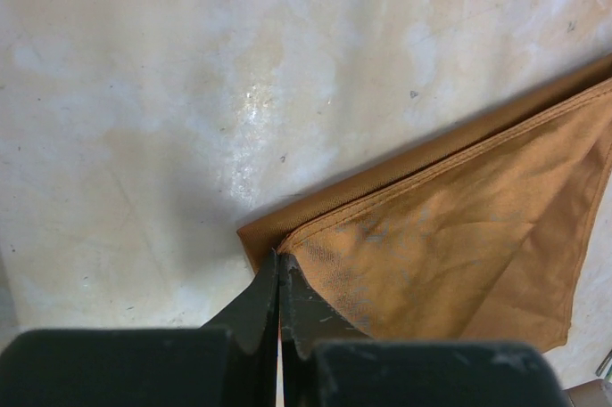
From the wrist camera, does the cloth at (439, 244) show up left or right of the gripper? Return JSON. Answer: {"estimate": "right"}
What distance along the pointing axis separates the jaws from the cloth, in cm? Return JSON. Answer: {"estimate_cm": 4.0}
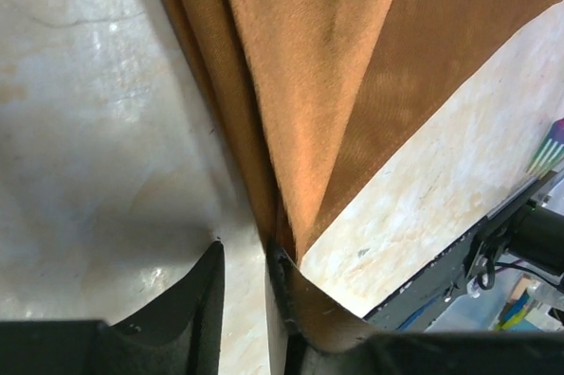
From the wrist camera, does the cloth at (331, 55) show up left or right of the gripper? Return JSON. Answer: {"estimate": "right"}
What distance along the pointing axis separates the jaws from the cloth, in cm? Return JSON. Answer: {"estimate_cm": 3.3}
